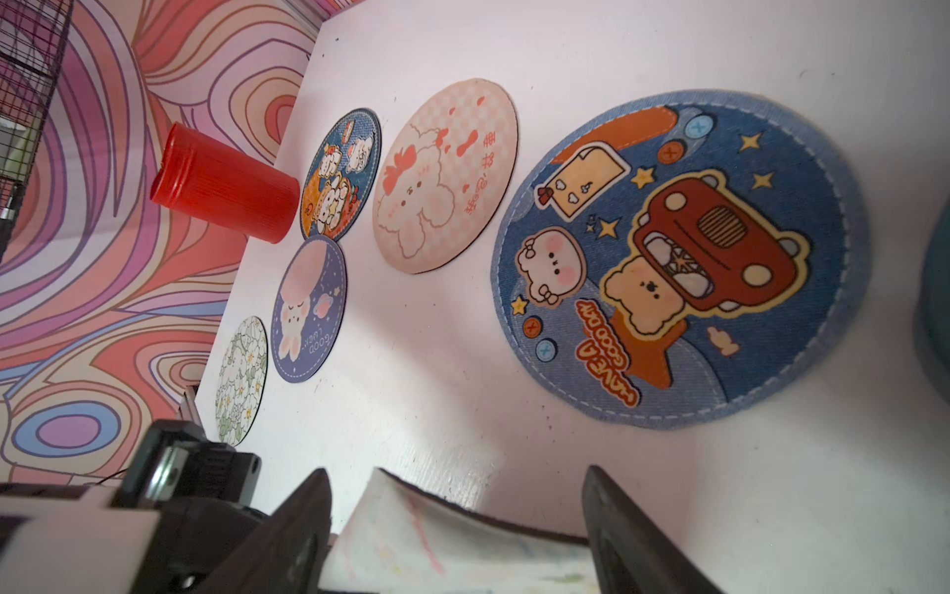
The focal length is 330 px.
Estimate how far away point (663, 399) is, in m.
0.170
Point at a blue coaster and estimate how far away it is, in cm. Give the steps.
Position in the image: (681, 265)
Opposite edges: (603, 113), (756, 401)
Apparent size = √((756 - 603)² + (401 - 113)²) = 326 px
Physical size ≈ 18.1 cm
Distance from the camera = focal length × physical size / apparent size = 330 × 18.1 / 326 = 18.3 cm
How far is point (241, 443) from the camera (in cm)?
45.2
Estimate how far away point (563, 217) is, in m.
0.229
